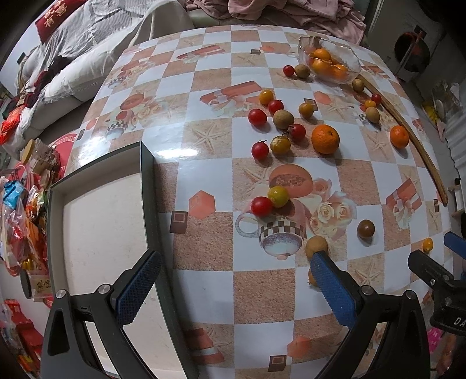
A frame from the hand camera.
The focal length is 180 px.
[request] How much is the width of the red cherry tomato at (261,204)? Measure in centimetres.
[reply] 2.2 centimetres
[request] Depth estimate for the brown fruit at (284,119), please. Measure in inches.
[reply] 7.8 inches
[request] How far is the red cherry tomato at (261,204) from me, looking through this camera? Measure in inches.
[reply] 6.9 inches
